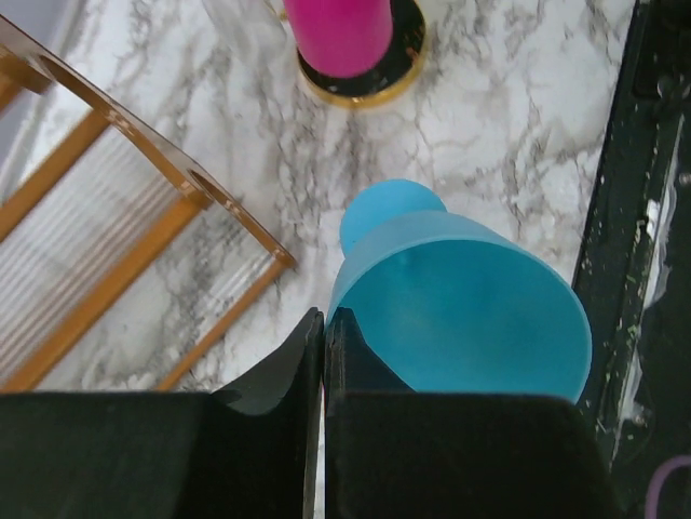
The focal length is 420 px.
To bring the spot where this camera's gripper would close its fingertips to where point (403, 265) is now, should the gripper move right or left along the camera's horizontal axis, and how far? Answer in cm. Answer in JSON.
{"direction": "right", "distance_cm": 3.2}

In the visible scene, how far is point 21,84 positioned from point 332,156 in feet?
1.033

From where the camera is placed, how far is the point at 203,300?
493mm

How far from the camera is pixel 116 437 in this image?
0.102 feet

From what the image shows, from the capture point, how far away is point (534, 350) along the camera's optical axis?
0.500 ft

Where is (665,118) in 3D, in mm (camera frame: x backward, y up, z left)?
(-431, 151, -326)

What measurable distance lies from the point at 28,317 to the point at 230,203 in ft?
1.058

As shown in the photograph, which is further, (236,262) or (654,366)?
(236,262)

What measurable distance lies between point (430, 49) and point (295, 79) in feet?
0.541

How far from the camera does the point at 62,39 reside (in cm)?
60.1

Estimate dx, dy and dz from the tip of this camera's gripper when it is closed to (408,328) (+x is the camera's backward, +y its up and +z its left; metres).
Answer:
(-0.046, -0.010, -0.034)

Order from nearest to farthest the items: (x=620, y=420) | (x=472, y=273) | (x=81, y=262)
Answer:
(x=472, y=273) → (x=620, y=420) → (x=81, y=262)

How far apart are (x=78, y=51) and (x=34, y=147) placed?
0.149m

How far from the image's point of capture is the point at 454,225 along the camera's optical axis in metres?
0.147

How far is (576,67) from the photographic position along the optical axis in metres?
0.457

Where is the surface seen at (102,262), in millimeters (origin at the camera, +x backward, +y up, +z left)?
(-528, 4, 311)

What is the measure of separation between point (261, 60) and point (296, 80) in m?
0.057

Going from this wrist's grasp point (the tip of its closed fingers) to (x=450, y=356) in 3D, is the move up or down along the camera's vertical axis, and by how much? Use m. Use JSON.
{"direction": "down", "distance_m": 0.021}

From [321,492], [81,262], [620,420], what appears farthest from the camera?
[81,262]

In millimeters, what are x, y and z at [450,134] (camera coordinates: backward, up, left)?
(-471, 145, -113)

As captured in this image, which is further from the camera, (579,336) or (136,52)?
(136,52)

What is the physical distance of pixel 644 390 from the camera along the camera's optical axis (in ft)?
1.296

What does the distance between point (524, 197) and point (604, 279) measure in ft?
0.373

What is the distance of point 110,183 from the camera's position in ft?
1.783

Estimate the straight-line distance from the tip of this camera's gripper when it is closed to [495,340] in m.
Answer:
0.070

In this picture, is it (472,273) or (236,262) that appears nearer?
(472,273)

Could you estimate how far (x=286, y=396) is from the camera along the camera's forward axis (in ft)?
0.245
